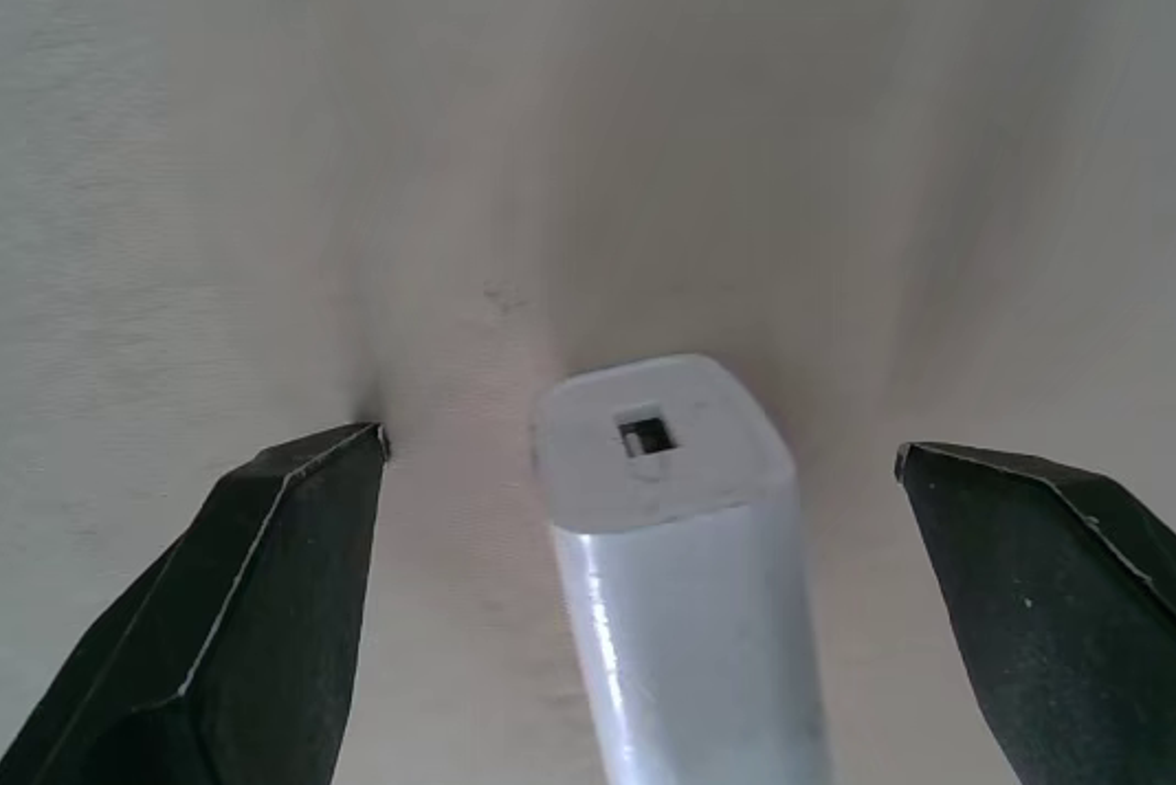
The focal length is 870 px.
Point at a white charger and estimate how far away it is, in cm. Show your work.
Location: (664, 471)
Edges: (579, 652), (807, 601)
Apparent size = sqrt((807 - 579)^2 + (652 - 601)^2) = 234 px
Real size ≈ 2.2 cm
Distance = focal length * real size / apparent size = 870 * 2.2 / 234 = 8.2 cm
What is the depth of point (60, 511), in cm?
10.6
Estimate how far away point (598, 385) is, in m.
0.09
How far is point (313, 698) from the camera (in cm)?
7.7
